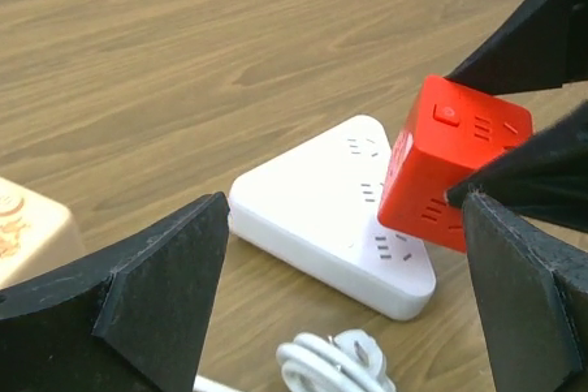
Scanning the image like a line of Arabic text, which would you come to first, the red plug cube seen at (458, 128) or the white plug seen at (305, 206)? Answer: the red plug cube
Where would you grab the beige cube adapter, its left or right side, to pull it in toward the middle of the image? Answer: right
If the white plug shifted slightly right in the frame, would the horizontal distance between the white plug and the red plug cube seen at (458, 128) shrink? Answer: yes
